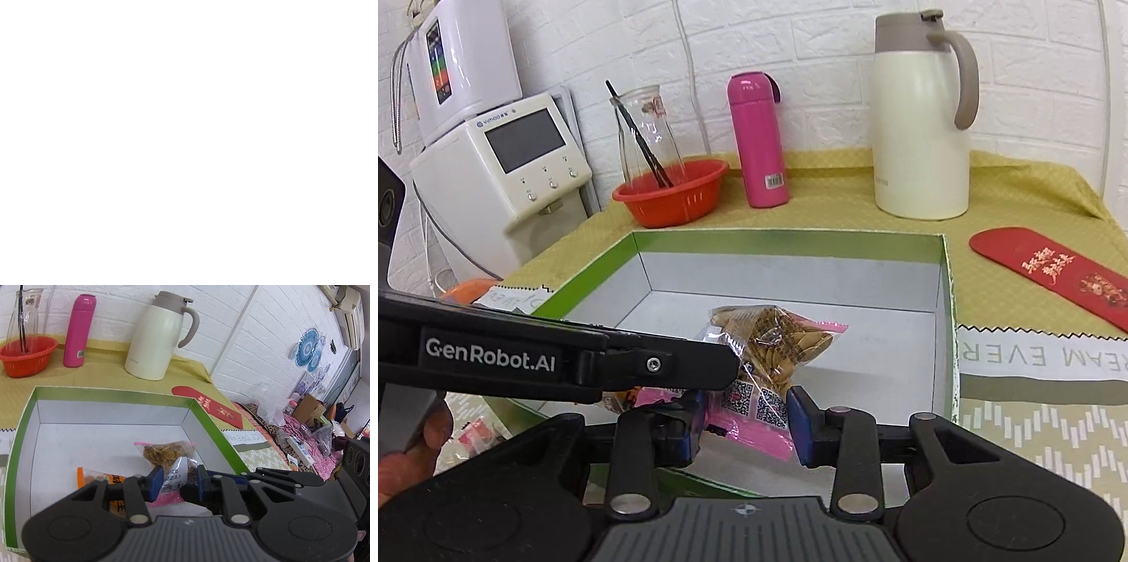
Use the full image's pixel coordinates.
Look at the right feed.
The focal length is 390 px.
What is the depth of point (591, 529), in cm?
4.7
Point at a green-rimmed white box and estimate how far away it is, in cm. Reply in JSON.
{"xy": [787, 236], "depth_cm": 29.6}
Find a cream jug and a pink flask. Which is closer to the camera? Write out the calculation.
Cream jug: pixel (922, 124), depth ≈ 38.0 cm
Pink flask: pixel (758, 140), depth ≈ 50.7 cm
Comparison: 38.0 < 50.7
Closer to the camera: cream jug
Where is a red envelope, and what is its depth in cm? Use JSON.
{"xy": [1063, 277], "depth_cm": 27.9}
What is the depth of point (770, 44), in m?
0.49
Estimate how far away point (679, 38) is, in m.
0.54
